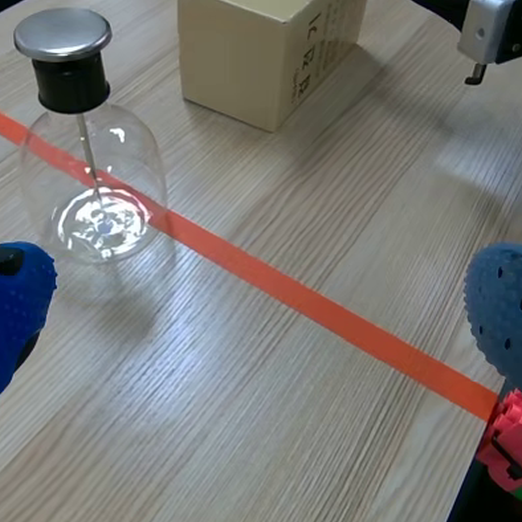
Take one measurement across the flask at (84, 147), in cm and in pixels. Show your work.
Physical size ≈ 15.7 cm
Opposite edges: (54, 9), (110, 261)
Size in pixels = sqrt((110 - 54)^2 + (261 - 9)^2) = 258 px
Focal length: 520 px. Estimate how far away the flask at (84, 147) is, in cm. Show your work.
Depth = focal length * physical size / size in pixels = 520 * 15.7 / 258 = 31.6 cm
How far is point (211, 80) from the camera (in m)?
0.441
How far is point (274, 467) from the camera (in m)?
0.278
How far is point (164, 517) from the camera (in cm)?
26.3
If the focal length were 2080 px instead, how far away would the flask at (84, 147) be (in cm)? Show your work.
Depth = focal length * physical size / size in pixels = 2080 * 15.7 / 258 = 126.6 cm
